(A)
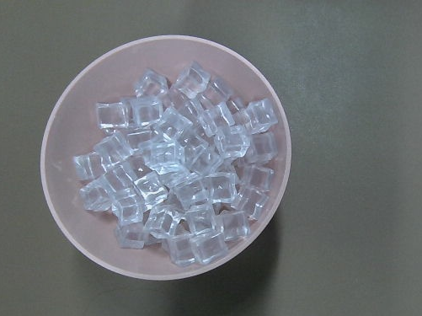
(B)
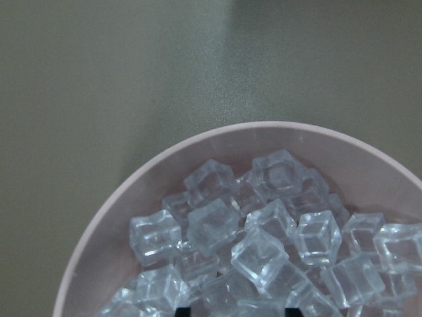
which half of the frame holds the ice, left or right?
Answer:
Right
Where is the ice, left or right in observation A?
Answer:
Left
